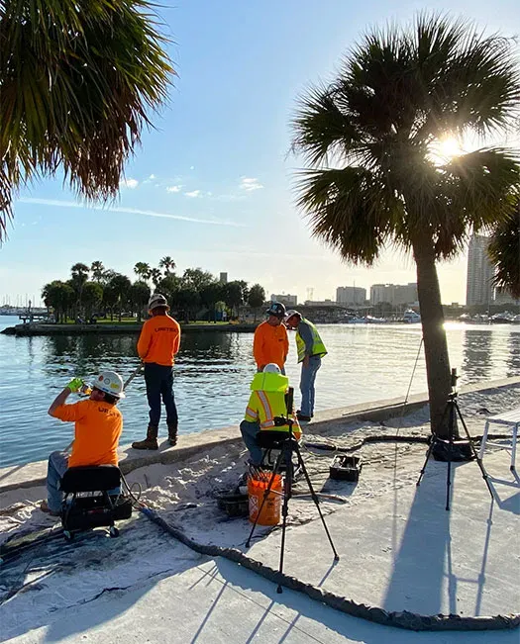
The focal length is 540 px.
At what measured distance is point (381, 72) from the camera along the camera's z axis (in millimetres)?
7309

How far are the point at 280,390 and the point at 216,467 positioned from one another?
1636mm

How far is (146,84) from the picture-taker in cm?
413

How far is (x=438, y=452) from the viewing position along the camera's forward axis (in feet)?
21.5

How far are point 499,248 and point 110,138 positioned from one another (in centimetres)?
851

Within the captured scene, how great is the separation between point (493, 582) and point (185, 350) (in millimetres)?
43818

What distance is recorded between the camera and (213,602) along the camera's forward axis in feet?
10.5

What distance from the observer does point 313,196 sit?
778 cm

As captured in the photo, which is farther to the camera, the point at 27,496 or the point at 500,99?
the point at 500,99

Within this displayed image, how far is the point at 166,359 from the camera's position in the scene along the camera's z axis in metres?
6.62

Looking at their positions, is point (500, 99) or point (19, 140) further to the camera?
point (500, 99)

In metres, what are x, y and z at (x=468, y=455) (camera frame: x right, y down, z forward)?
(2.50, 1.60, 6.49)

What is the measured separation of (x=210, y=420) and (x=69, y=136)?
1126cm

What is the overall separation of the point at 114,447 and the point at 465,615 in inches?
113

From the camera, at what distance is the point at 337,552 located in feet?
12.8

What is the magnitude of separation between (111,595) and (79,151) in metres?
3.24

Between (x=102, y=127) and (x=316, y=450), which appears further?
(x=316, y=450)

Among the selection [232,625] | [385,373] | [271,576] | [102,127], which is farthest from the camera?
[385,373]

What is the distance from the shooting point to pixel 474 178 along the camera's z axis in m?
6.94

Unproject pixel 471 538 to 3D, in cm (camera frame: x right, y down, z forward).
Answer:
(163, 167, 418)

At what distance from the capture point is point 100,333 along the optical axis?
2936 inches

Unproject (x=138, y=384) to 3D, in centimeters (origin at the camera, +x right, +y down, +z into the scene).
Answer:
(-492, 252, 2195)

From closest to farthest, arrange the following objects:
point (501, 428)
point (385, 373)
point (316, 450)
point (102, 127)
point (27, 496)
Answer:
1. point (102, 127)
2. point (27, 496)
3. point (316, 450)
4. point (501, 428)
5. point (385, 373)
